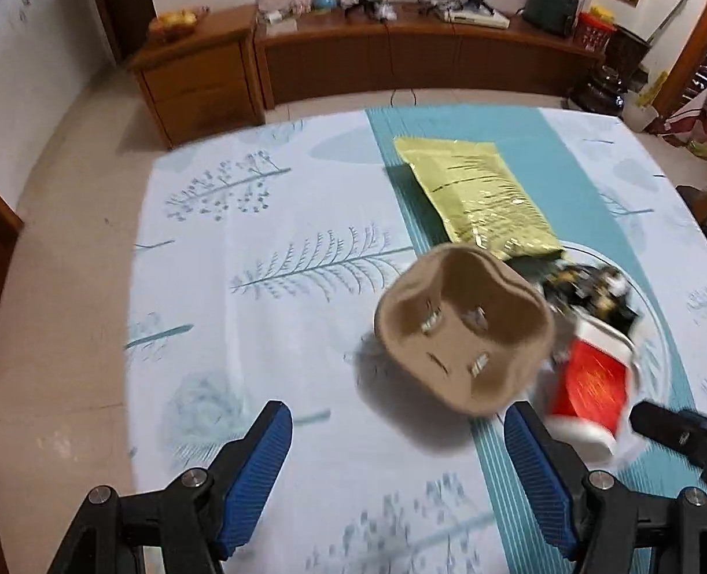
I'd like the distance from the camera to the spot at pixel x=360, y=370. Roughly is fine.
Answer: 23 centimetres
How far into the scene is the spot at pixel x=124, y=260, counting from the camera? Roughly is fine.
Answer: 108 centimetres
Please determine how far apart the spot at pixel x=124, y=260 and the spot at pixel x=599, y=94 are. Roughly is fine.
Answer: 221 centimetres
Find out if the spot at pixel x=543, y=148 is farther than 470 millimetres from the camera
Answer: No
